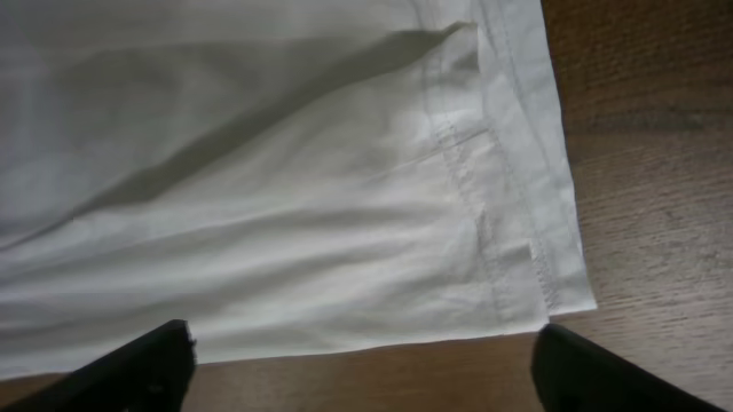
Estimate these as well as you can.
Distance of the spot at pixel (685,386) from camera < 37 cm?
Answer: Yep
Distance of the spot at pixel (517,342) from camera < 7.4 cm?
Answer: Nope
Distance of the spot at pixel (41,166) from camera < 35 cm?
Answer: Yep
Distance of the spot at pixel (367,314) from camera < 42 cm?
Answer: Yep
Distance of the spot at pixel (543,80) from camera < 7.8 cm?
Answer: Nope
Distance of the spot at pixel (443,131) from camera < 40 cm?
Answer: Yep
